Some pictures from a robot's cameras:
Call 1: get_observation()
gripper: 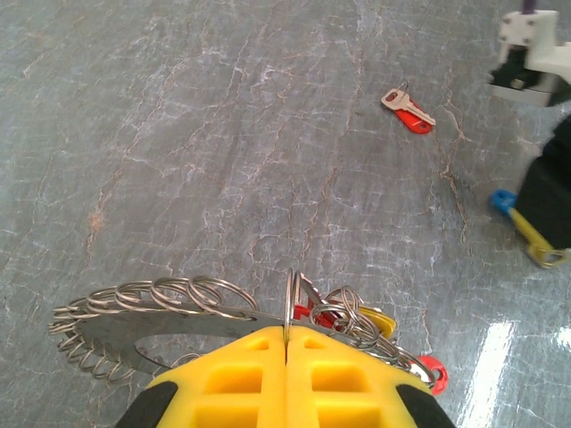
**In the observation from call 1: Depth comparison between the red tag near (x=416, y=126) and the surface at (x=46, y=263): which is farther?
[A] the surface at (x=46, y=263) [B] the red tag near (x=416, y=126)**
B

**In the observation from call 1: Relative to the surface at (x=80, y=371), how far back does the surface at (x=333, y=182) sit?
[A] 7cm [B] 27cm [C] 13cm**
A

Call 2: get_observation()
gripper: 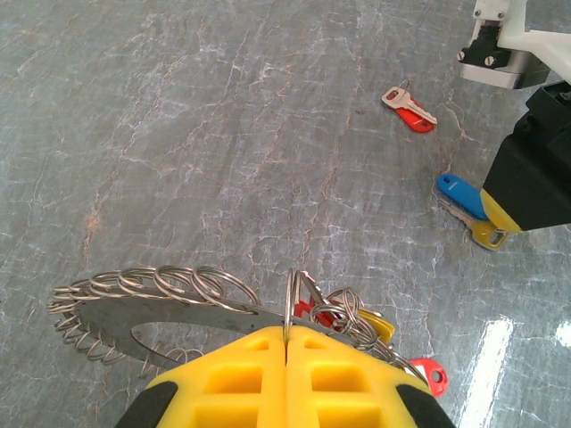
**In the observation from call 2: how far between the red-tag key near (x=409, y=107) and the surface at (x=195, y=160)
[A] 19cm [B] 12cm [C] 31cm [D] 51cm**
A

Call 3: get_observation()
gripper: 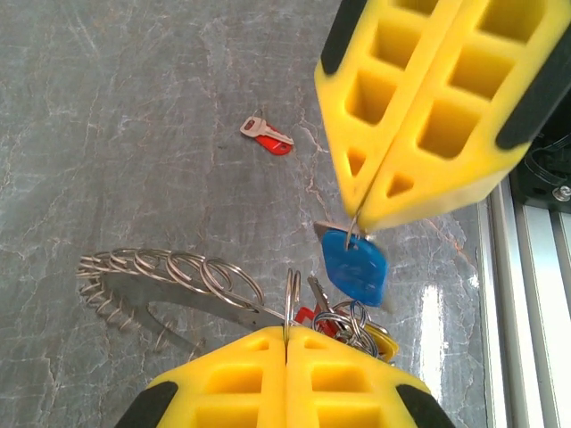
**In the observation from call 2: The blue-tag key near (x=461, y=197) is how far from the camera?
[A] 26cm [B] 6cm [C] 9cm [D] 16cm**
A

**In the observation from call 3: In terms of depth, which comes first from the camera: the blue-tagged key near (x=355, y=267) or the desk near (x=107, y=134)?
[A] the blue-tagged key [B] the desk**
A

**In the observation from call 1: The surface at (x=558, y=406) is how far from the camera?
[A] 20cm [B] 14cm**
A

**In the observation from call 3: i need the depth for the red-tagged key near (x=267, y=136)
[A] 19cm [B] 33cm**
B

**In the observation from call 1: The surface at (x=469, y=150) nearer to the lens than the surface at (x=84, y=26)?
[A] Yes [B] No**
A

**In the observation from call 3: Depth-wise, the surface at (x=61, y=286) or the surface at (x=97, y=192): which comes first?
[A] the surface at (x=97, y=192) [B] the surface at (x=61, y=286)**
B

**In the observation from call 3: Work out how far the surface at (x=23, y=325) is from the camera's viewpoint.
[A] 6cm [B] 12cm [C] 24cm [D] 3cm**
C

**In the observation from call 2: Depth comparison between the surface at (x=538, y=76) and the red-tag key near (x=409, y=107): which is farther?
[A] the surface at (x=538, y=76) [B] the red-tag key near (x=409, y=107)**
B

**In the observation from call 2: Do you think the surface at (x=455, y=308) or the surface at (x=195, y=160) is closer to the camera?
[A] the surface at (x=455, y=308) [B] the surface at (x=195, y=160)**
A

